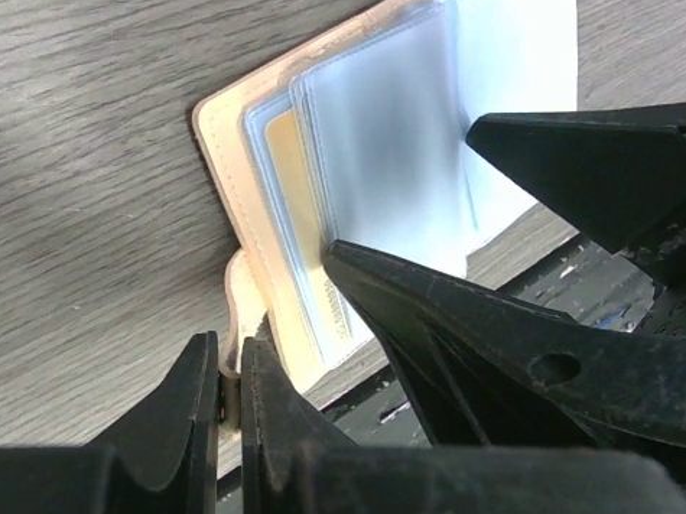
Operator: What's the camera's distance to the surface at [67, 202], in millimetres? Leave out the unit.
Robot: 136
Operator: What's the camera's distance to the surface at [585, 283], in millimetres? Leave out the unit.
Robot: 343
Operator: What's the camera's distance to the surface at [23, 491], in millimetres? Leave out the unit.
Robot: 30
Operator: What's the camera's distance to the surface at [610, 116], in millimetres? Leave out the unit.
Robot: 193
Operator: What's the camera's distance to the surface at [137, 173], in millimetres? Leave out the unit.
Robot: 147
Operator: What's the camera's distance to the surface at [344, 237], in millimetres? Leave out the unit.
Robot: 191
